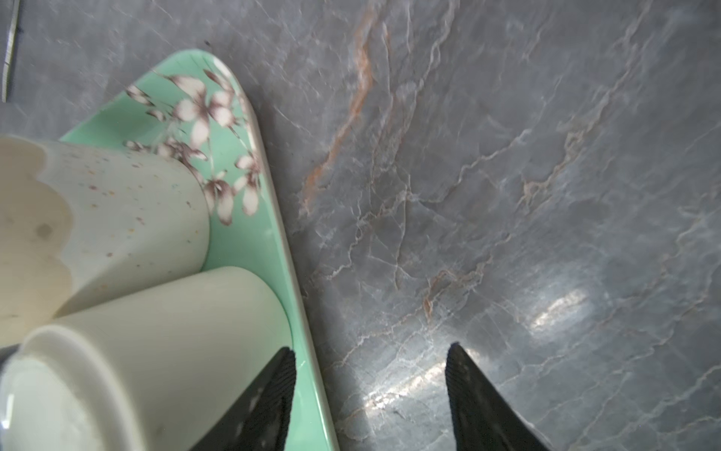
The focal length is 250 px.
I want to know how far pixel (553,426) is from the camera.
Answer: 4.5 inches.
Is pixel (299,353) at a shallower depth than pixel (475,117)? (yes/no)
Answer: No.
Is it pixel (385,418) or pixel (624,133) that's closer to the camera?
Answer: Pixel (624,133).
Is pixel (310,305) at less than 14 inches from the camera? (yes/no)
Answer: Yes.
What depth would a depth sensor at the camera report for pixel (512,338)?
Answer: 4.6 inches.
Measure pixel (553,426) to pixel (475,117), straight line.
Answer: 5.3 inches.
How far is pixel (624,133) from pixel (512,338)?
Answer: 3.5 inches.
